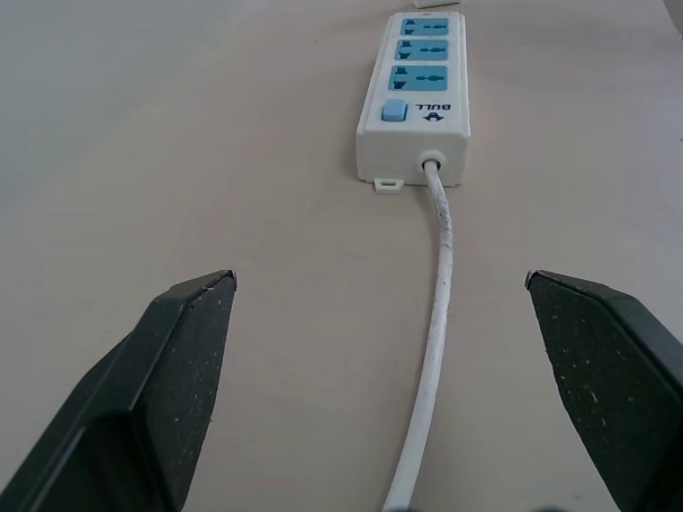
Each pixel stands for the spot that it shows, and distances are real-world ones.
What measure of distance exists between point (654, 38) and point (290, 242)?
33.0cm

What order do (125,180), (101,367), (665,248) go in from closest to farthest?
(101,367) → (665,248) → (125,180)

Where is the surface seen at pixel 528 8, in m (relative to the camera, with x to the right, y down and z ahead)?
(0.168, -0.223, 0.394)

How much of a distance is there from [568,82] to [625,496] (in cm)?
30.0

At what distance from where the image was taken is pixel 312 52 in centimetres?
37.1

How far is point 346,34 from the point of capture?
15.39 inches

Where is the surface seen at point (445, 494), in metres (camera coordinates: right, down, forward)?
(0.031, 0.071, 0.132)

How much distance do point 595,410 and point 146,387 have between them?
7.3 cm

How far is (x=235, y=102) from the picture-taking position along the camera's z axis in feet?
1.049

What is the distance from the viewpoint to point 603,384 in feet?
0.242

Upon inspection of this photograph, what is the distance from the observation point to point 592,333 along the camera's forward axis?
7.7 centimetres

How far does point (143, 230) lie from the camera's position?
0.769ft

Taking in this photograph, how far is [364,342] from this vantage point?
17.3 centimetres

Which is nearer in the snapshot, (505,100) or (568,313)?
(568,313)

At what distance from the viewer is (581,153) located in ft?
0.809

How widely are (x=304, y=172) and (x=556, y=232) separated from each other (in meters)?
0.137

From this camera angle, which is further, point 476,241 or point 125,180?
point 125,180
